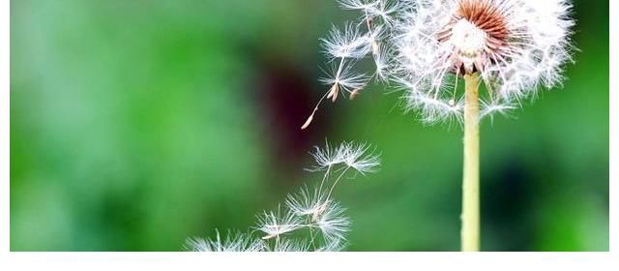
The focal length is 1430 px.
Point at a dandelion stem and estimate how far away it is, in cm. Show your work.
Pixel: (470, 165)
Edges: (470, 251), (472, 75)
Size in pixels = √((472 − 470)² + (251 − 75)²) = 176 px
Real size ≈ 3.8 cm
Distance from the camera = focal length × real size / size in pixels = 1430 × 3.8 / 176 = 30.9 cm
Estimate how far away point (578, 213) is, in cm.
39.1
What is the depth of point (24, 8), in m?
0.392
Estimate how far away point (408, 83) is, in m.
0.344
